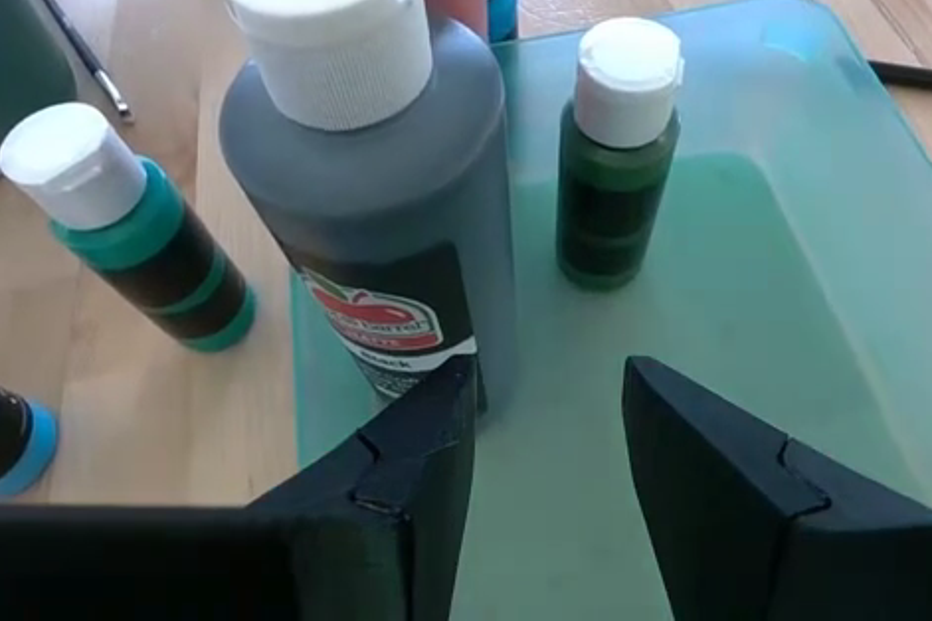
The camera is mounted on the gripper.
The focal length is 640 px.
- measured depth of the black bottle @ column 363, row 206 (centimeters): 10
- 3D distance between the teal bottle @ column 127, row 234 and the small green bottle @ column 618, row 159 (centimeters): 14
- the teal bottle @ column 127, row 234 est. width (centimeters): 3
